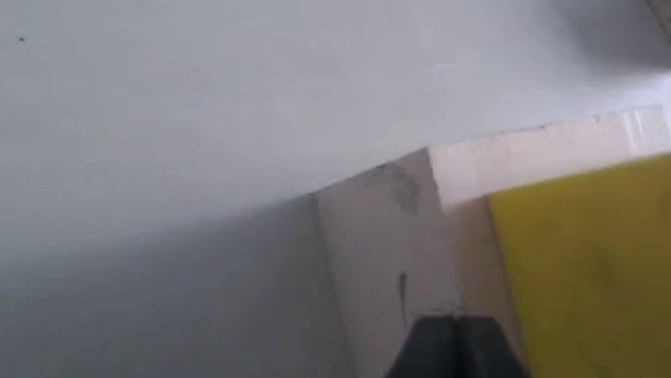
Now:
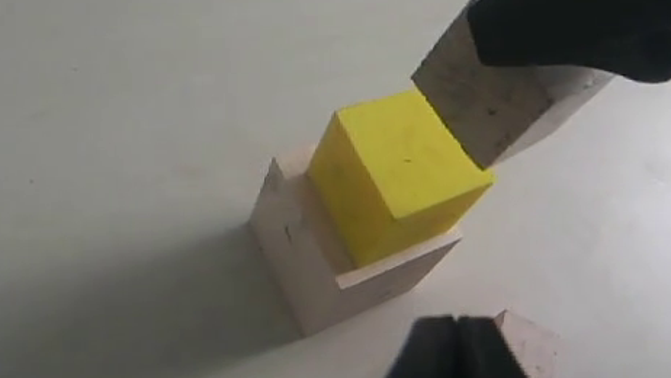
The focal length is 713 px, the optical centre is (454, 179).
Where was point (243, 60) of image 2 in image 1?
out of view
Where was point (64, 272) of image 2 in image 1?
[70, 247]
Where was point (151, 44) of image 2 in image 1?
out of view
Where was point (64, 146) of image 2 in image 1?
out of view
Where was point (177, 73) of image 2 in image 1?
out of view
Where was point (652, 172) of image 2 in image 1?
out of view
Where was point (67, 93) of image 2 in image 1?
out of view
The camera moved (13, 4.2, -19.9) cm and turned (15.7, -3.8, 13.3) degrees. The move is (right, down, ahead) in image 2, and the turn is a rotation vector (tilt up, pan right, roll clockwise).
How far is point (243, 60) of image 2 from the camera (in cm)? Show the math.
Same point in image 1: out of view, so can't triangulate
Depth: about 49.4 cm
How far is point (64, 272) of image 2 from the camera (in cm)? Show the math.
Same point in image 1: (70, 247)
Lens distortion: small
With the camera's turn undone = (70, 247) rotated by (-15.7, 3.8, -13.3) degrees = (150, 536)
Shift in y = 536 - 272 = 264 px
Pixels from centre = 536 - 179 = 357 px
Depth = (focal length * move down - pixels from centre * move ahead) / shift = (713 * 4.2 - 357 * (-19.9)) / 264 = (2994.6 - (-7104.3)) / 264 = 10098.9 / 264 = 38.3 cm
